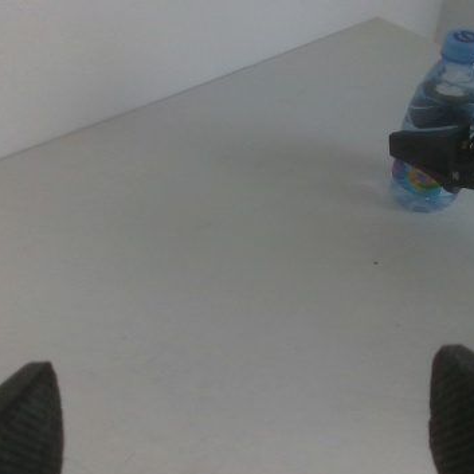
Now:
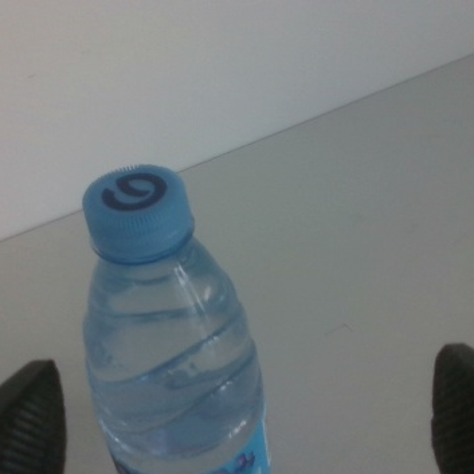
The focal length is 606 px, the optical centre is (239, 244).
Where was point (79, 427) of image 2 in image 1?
[45, 290]
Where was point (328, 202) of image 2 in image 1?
[208, 149]
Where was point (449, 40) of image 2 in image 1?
[304, 25]
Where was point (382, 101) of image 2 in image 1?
[253, 72]
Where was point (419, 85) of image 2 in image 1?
[282, 59]
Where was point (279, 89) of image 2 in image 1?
[175, 64]
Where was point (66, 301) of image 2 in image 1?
[27, 217]
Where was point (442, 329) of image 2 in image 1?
[270, 229]
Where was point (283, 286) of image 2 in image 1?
[174, 205]
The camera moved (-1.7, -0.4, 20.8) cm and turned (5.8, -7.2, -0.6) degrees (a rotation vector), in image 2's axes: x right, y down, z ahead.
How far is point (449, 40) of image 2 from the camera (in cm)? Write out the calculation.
Same point in image 1: (304, 25)
Lens distortion: small
Corrected for the turn = (304, 25) rotated by (-5.8, 7.2, 0.6) degrees = (381, 89)
Shift in x = 381 - 449 = -68 px
Pixels from centre = 381 - 239 = 142 px
Depth = (focal length * move right - pixels from centre * move ahead) / shift = (606 * (-1.7) - 142 * 20.8) / (-68) = (-1030.2 - 2953.6) / (-68) = -3983.8 / (-68) = 58.6 cm
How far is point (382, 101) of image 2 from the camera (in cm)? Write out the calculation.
Same point in image 1: (253, 72)
Lens distortion: small
Corrected for the turn = (253, 72) rotated by (-5.8, 7.2, 0.6) degrees = (330, 136)
Shift in x = 330 - 382 = -52 px
Pixels from centre = 330 - 239 = 91 px
Depth = (focal length * move right - pixels from centre * move ahead) / shift = (606 * (-1.7) - 91 * 20.8) / (-52) = (-1030.2 - 1892.8) / (-52) = -2923 / (-52) = 56.2 cm
